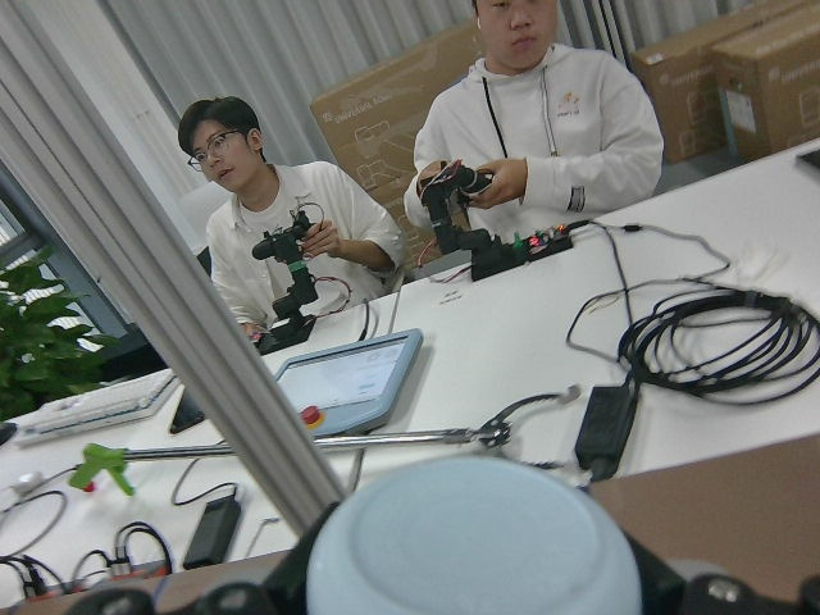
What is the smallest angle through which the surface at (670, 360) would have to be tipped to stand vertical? roughly 88°
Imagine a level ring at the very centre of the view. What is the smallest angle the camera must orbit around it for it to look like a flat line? roughly 27°
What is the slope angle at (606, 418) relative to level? roughly 1°
